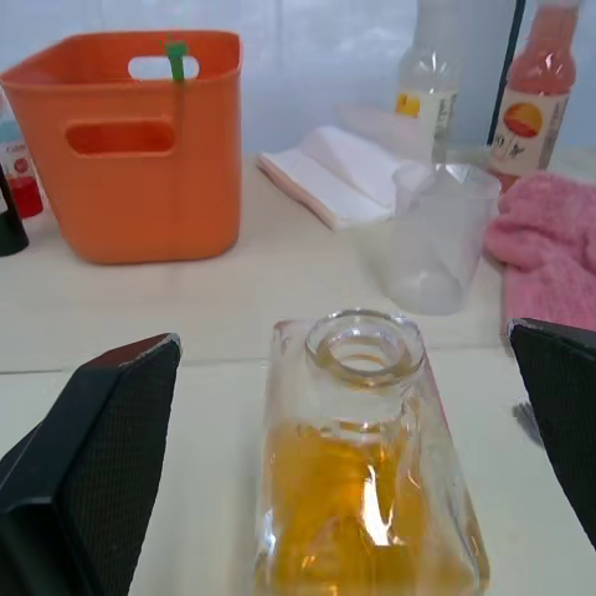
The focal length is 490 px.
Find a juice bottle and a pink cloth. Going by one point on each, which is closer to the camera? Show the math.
Juice bottle: at (541, 77), depth ≈ 45.5 cm
Pink cloth: at (569, 276), depth ≈ 34.2 cm
Depths: 34.2 < 45.5
Answer: pink cloth
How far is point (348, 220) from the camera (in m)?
0.466
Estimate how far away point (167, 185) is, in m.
0.369
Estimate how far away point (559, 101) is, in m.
0.464
